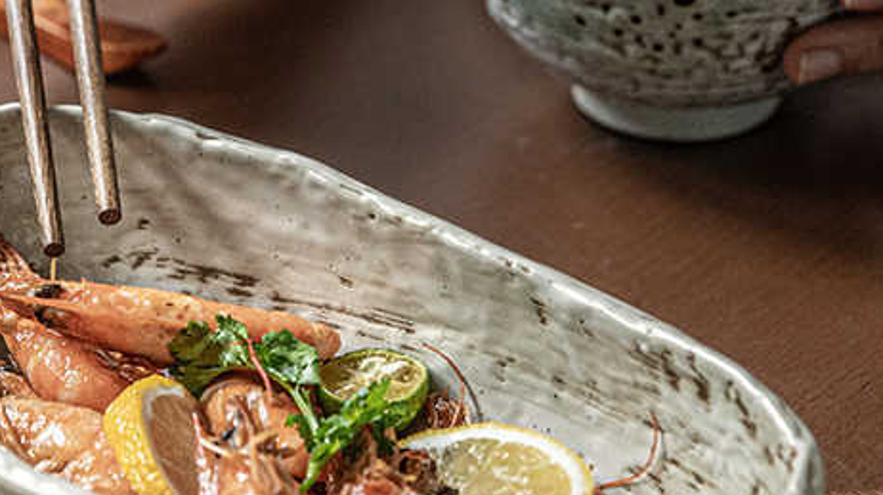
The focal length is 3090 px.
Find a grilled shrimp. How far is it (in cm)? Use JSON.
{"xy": [123, 310], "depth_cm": 67.9}
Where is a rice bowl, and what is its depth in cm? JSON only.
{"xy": [656, 14], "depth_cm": 76.4}
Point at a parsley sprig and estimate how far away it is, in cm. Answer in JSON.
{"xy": [293, 379], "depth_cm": 65.9}
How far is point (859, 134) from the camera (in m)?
0.813
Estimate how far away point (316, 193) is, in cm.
69.4
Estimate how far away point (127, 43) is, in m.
0.835
